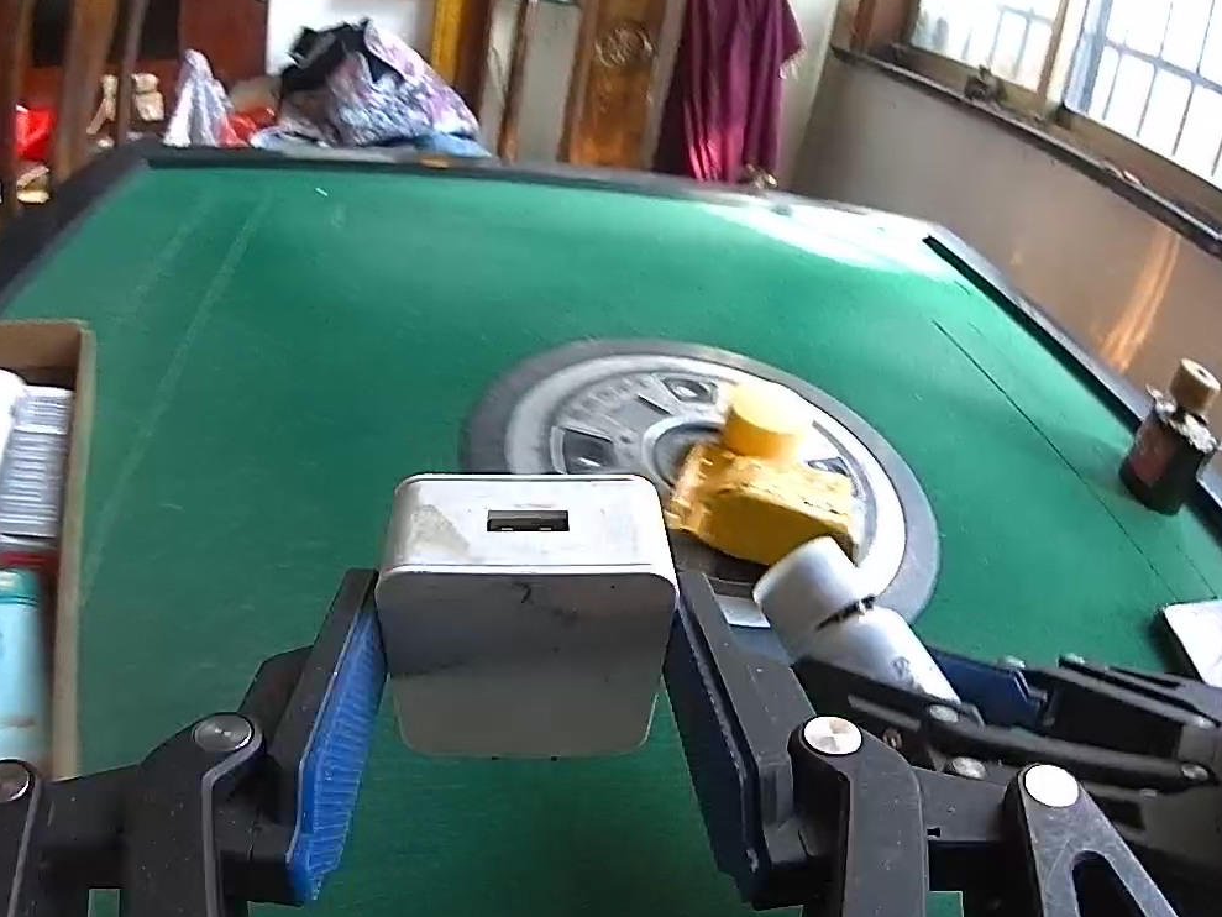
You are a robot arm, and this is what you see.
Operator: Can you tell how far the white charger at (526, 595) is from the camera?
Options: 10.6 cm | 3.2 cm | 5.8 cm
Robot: 10.6 cm
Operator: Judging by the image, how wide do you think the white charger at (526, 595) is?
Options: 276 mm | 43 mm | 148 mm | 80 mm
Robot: 43 mm
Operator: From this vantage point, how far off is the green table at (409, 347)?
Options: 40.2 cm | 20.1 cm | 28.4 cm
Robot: 40.2 cm
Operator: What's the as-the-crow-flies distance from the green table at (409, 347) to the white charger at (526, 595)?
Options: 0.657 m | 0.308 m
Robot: 0.308 m
